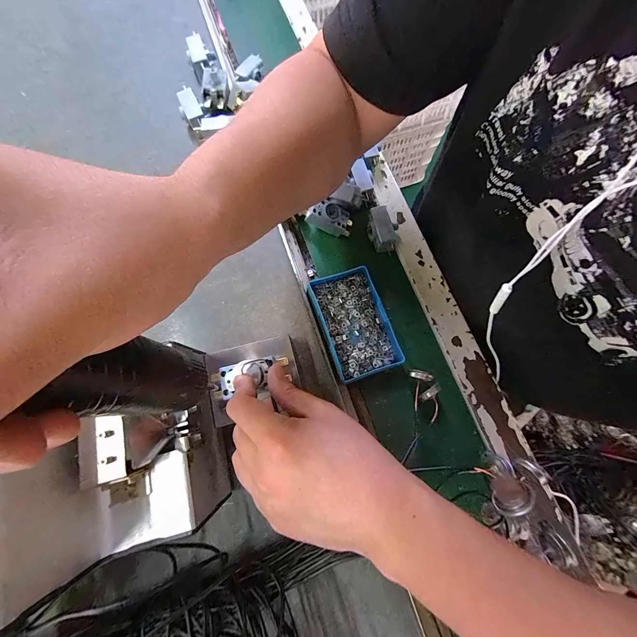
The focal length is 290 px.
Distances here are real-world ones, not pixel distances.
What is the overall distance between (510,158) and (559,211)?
2.08 inches

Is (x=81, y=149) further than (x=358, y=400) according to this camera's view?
Yes

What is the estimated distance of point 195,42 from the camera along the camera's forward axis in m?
0.362

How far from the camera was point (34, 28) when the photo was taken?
393 mm

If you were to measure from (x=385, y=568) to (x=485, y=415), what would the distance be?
197mm

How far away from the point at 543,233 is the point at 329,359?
21.5 centimetres

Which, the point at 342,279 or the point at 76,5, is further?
the point at 76,5

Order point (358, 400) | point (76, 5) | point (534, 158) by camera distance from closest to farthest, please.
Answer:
point (534, 158) < point (358, 400) < point (76, 5)

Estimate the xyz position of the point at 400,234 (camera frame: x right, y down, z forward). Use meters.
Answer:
(0.101, -0.104, 0.356)

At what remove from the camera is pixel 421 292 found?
0.338 m

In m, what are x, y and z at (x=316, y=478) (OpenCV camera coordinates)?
(-0.001, 0.091, 0.163)

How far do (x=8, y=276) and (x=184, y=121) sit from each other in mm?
390

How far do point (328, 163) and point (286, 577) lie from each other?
1.032 feet

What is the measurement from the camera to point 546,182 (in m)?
0.205

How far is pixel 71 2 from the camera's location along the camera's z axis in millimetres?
410

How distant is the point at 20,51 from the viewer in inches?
15.36

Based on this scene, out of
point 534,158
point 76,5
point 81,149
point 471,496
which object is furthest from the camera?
point 76,5

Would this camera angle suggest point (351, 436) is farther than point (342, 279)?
No

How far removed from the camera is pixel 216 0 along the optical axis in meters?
0.471

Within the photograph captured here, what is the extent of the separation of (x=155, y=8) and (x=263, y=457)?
606 millimetres

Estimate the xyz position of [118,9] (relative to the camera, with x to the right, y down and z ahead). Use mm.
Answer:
(-284, -439, 409)

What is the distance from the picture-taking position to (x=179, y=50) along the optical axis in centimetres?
38.8

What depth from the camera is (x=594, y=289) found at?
192mm
